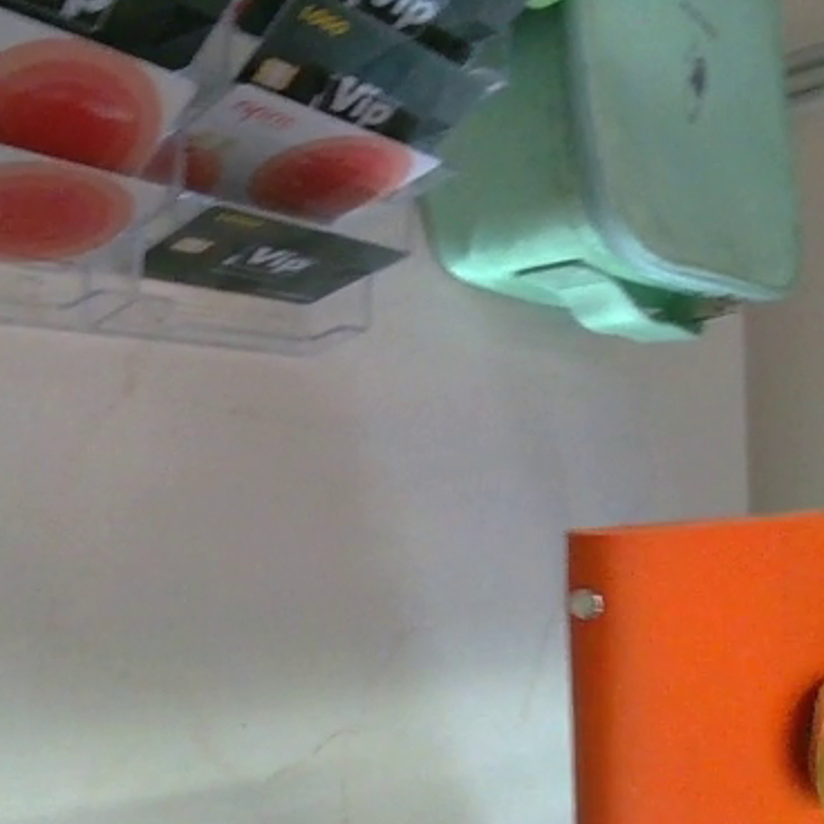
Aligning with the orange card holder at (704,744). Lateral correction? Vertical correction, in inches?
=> 2.7 right, then 2.7 down
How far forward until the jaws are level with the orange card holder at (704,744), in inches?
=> 2.6
